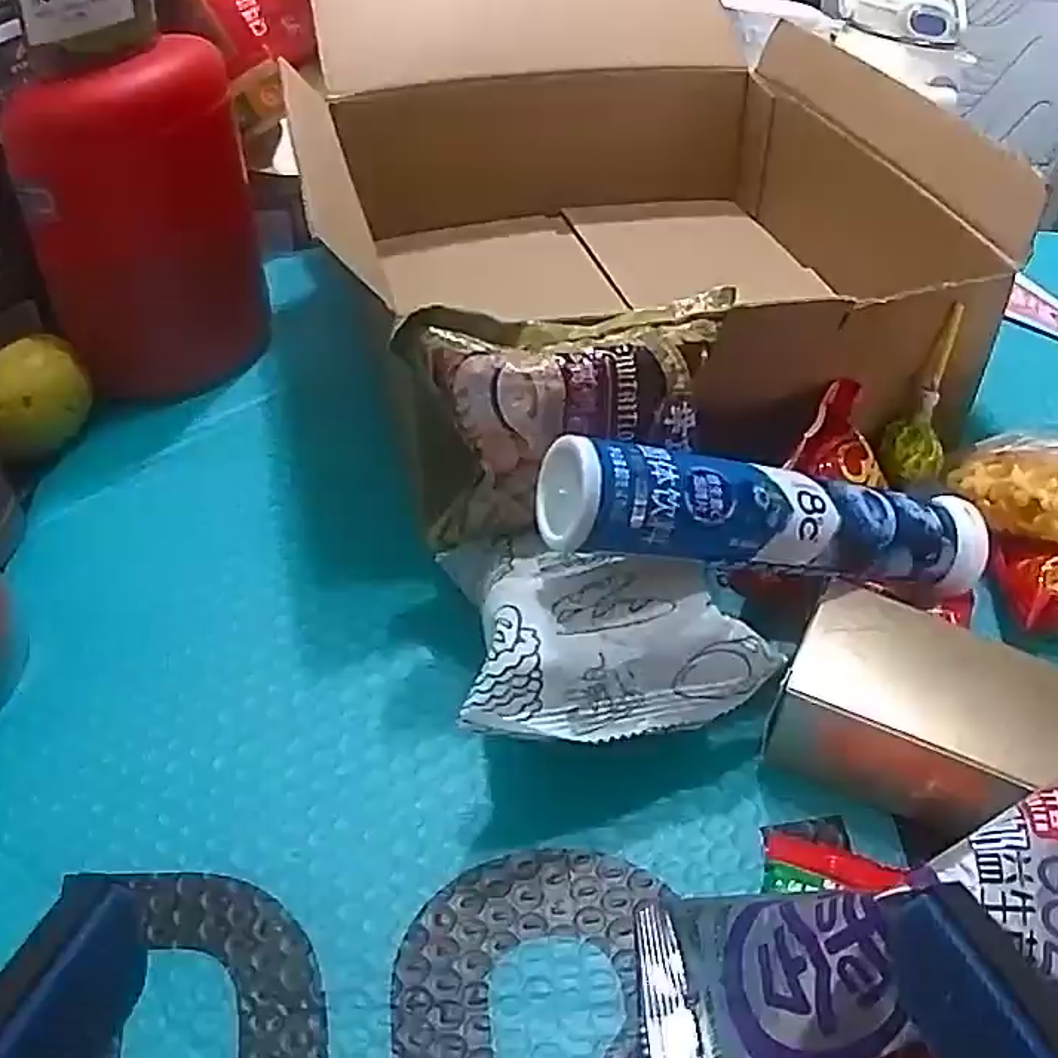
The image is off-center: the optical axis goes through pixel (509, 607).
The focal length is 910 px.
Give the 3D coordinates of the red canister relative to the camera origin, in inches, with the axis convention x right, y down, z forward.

(-5.9, -7.0, 11.7)

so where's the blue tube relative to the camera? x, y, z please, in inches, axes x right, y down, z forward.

(1.3, -1.1, 8.3)

